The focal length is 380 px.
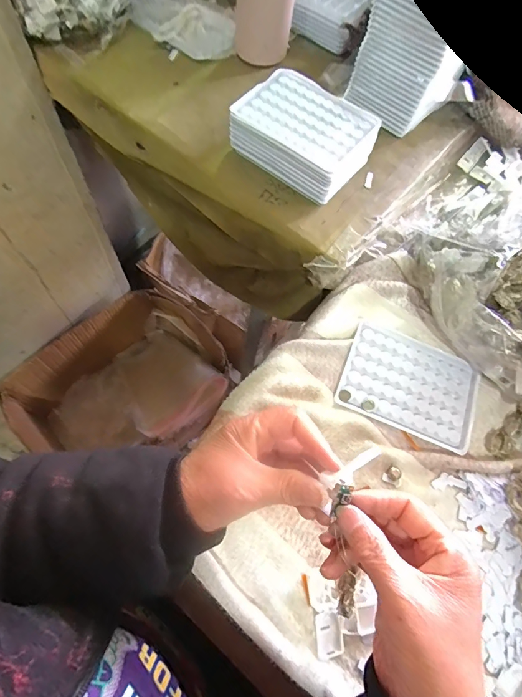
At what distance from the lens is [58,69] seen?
1.572 feet

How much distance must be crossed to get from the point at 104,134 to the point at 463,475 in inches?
21.57

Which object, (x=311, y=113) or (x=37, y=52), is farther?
(x=37, y=52)

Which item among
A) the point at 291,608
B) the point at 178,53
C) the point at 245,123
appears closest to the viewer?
the point at 291,608

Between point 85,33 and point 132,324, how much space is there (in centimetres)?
57.3

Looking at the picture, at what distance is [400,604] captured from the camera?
7.62 inches

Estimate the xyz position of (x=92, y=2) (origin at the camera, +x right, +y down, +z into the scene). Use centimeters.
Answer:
(-20.1, -41.2, 45.8)

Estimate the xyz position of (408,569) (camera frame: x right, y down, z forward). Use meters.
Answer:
(0.080, 0.119, 0.207)

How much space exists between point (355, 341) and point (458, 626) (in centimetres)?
23.7

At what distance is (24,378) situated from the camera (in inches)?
31.41

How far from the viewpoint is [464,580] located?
20.3 centimetres

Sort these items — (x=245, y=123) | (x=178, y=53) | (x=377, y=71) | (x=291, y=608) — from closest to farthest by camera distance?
1. (x=291, y=608)
2. (x=245, y=123)
3. (x=377, y=71)
4. (x=178, y=53)

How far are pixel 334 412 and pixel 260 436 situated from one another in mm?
122

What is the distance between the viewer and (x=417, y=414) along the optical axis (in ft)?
1.181

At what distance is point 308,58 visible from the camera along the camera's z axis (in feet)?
1.862

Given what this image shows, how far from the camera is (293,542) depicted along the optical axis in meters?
0.306

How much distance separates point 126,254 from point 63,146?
1.915 feet

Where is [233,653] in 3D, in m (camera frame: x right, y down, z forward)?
(-0.020, 0.225, 0.284)

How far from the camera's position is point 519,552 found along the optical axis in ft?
1.056

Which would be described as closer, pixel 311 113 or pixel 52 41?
pixel 311 113

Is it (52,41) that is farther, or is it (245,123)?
(52,41)

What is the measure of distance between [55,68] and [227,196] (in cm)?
29.6

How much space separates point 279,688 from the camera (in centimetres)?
27.5
